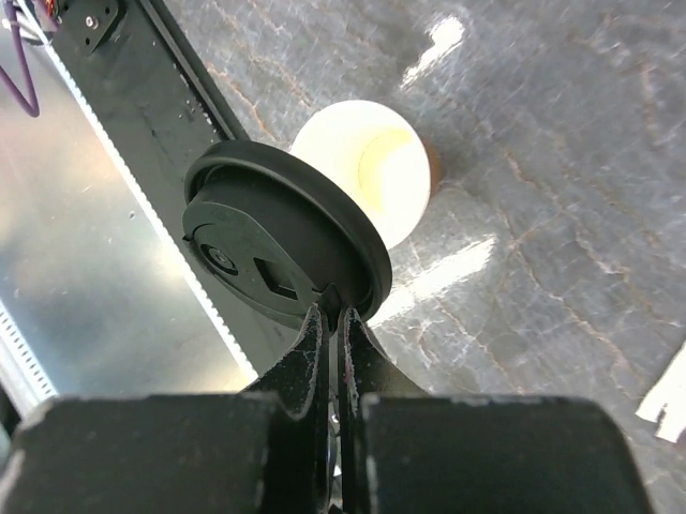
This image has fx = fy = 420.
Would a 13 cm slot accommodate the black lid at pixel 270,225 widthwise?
Yes
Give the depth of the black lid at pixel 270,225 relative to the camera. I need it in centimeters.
About 13.0 cm
